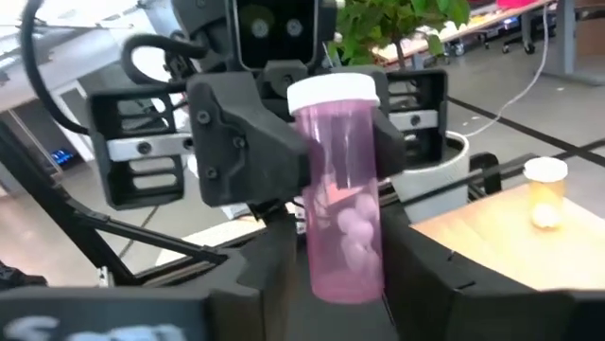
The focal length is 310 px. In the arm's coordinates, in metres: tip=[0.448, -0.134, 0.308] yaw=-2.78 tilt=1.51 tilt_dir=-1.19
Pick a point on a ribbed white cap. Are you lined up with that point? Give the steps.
Ribbed white cap: pixel (332, 91)
Spot straight below the gripper: (333, 224)
Error right in the picture ~ 0.015 m
Error up in the picture ~ -0.003 m
Picture right, in the arm's axes = (cos(yaw), sin(yaw)) = (cos(-2.78), sin(-2.78)) = (-0.935, -0.354)
Picture up, in the arm's axes = (-sin(yaw), cos(yaw)) = (0.354, -0.935)
Move = error right * picture right + error up * picture up = 0.015 * (-0.935, -0.354) + (-0.003) * (0.354, -0.935) = (-0.015, -0.003) m
Goal = tip + move = (0.448, -0.134) + (-0.015, -0.003) = (0.433, -0.137) m
Length of the move = sqrt((-0.015)**2 + (-0.003)**2) = 0.015 m
Lined up (within 0.02 m)? 0.015 < 0.02, so yes
